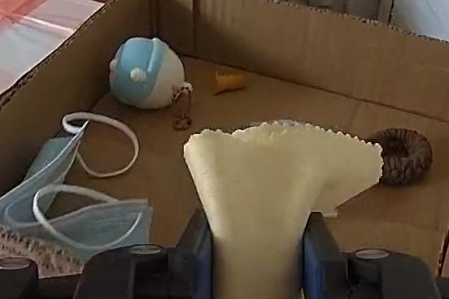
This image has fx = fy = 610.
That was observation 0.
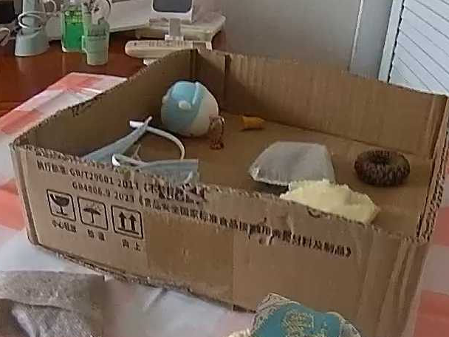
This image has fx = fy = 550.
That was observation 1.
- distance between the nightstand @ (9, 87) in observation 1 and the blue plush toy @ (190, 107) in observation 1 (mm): 440
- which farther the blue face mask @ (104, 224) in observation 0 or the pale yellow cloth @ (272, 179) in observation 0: blue face mask
